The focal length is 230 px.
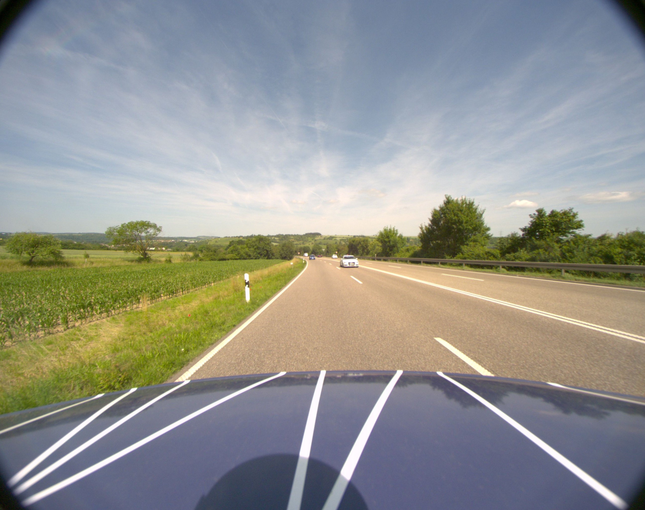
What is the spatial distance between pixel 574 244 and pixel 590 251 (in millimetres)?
799

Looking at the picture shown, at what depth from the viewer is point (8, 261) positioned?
114 feet

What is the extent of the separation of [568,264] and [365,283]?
40.0 ft

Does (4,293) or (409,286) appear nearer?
(409,286)

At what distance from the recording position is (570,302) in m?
7.06

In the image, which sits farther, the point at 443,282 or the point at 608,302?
the point at 443,282

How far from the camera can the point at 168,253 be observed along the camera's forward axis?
61.5m

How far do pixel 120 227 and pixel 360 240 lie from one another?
65.2 meters

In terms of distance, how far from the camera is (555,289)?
953 centimetres

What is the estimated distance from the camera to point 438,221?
27.9m

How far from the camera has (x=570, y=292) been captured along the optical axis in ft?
29.1

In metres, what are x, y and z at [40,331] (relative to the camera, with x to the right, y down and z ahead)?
(-9.52, 2.49, 7.62)

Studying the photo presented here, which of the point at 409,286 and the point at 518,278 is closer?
the point at 409,286

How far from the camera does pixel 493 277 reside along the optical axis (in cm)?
1445

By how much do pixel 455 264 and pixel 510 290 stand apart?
15.3 meters

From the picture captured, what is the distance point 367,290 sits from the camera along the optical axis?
10.3m

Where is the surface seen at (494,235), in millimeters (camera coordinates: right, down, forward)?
(18922, -2444, 25075)

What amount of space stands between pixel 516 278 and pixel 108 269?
46.5 m

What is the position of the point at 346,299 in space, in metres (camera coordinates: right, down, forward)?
(0.82, 1.54, 8.35)

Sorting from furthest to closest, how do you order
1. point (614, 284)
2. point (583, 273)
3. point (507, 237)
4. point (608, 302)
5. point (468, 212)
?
1. point (468, 212)
2. point (507, 237)
3. point (583, 273)
4. point (614, 284)
5. point (608, 302)

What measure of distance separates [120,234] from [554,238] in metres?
76.4

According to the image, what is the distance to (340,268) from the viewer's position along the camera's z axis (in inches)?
1037

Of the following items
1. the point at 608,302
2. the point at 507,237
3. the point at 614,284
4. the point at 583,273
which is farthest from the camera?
the point at 507,237
